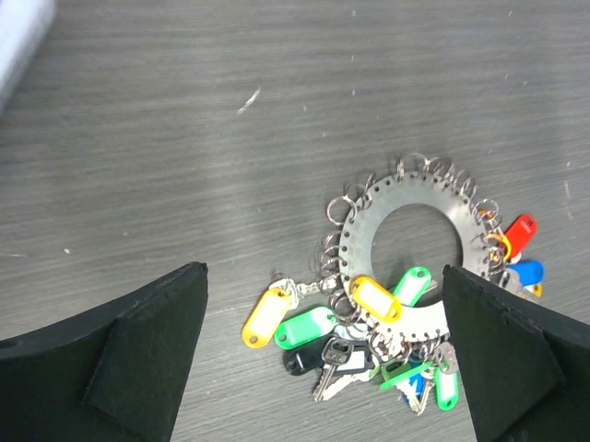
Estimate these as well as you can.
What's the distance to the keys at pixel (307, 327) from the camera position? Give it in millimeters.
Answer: 303 millimeters, roughly.
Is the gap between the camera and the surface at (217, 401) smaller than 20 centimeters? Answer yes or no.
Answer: No
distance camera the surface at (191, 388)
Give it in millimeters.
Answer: Roughly 292 millimeters.
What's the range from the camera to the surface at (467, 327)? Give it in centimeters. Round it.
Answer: That's 12 centimeters.
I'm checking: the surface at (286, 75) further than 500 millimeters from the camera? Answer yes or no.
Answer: No
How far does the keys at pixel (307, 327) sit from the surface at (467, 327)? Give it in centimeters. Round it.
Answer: They're about 20 centimeters apart.
